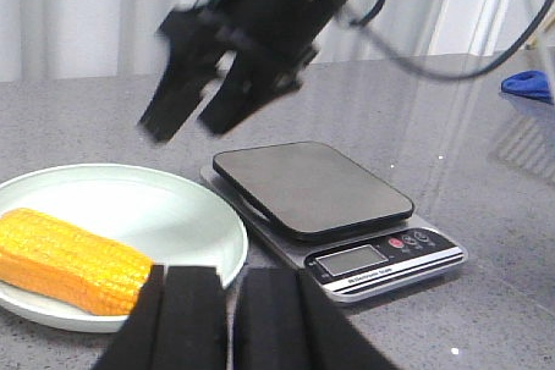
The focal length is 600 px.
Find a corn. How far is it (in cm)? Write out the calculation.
Pixel: (33, 252)
Edges: (49, 296), (76, 227)
Size in the image = sqrt((76 - 49)**2 + (296 - 227)**2) = 74 px
Actual size ~ 4.6 cm
Depth = focal length * actual size / size in the image = 600 * 4.6 / 74 = 37.3 cm
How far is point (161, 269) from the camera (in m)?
0.112
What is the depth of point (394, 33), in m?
1.062
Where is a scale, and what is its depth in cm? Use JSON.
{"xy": [324, 213], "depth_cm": 47.2}
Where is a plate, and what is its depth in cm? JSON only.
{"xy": [155, 210], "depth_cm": 49.7}
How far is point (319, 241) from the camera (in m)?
0.454
